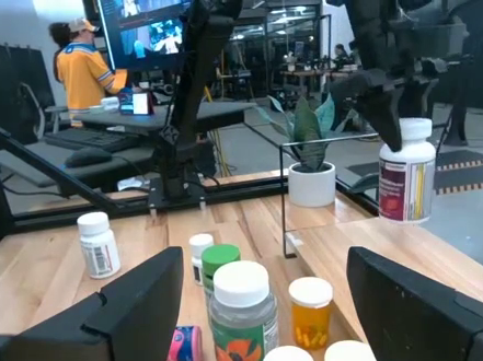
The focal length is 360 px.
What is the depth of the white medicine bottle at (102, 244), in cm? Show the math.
Actual span ≈ 4.6 cm
Opposite edges: (83, 249), (114, 241)
Span in pixels = √((114 − 83)² + (249 − 241)²) = 32 px
Distance = focal length × actual span ÷ span in pixels = 360 × 4.6 ÷ 32 = 51.7 cm
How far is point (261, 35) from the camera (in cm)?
448.8
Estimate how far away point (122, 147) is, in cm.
103.0
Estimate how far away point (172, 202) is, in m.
0.77
